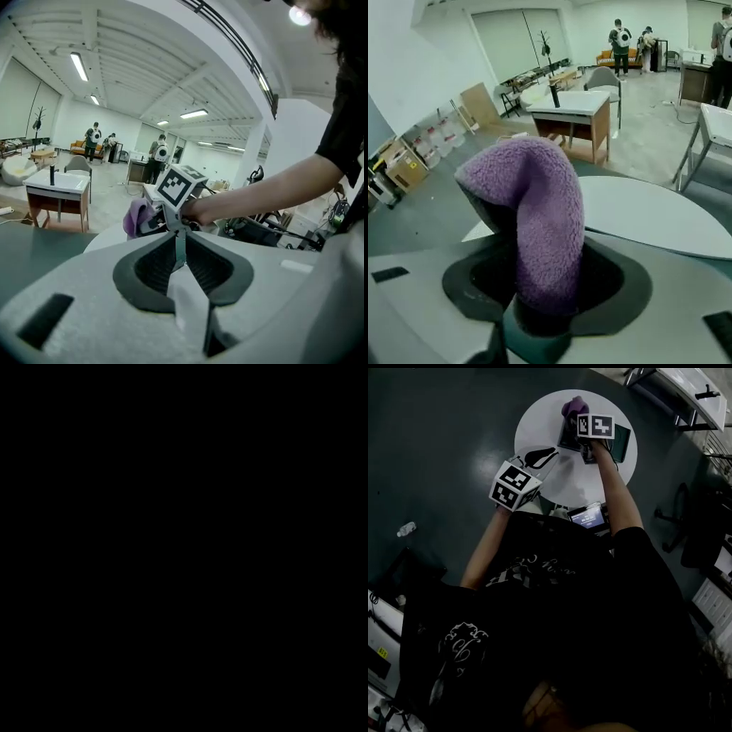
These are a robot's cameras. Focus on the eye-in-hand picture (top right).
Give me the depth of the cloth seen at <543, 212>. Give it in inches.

Around 3.2 inches.

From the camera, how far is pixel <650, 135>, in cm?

It's roughly 158.8 centimeters from the lens.

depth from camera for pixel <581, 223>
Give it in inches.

It's roughly 3.3 inches from the lens.

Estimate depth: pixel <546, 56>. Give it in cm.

About 312.4 centimeters.

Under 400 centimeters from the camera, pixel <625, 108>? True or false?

True.

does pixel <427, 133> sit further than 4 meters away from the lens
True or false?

False.

